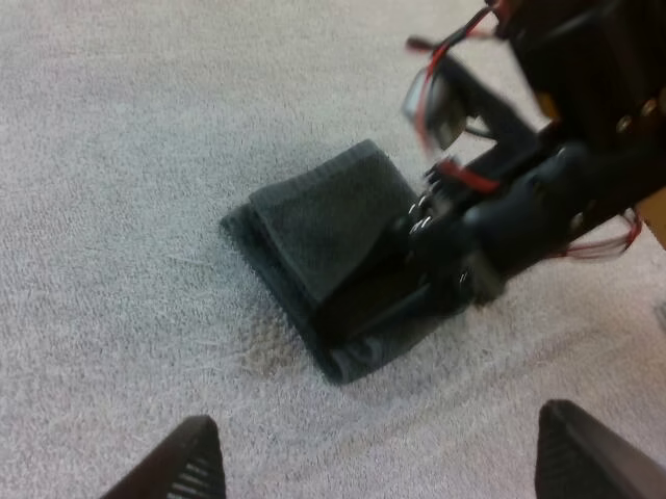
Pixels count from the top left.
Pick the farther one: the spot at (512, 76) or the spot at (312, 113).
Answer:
Probably the spot at (512, 76).
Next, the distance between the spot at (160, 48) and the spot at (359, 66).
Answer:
Somewhere around 17 centimeters.
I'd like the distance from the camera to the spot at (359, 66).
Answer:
It's about 54 centimeters away.
